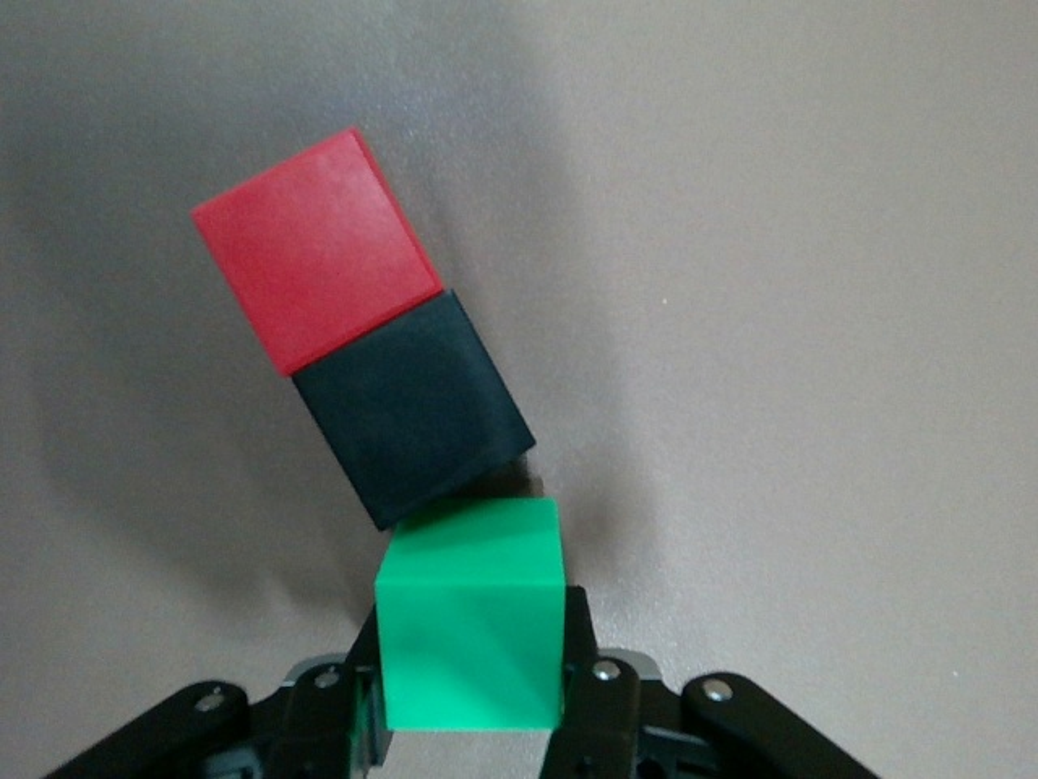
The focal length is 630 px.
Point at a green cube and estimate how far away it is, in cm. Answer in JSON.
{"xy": [471, 585], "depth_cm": 11.0}
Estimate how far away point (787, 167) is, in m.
0.159
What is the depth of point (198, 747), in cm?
10.0
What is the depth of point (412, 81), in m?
0.150
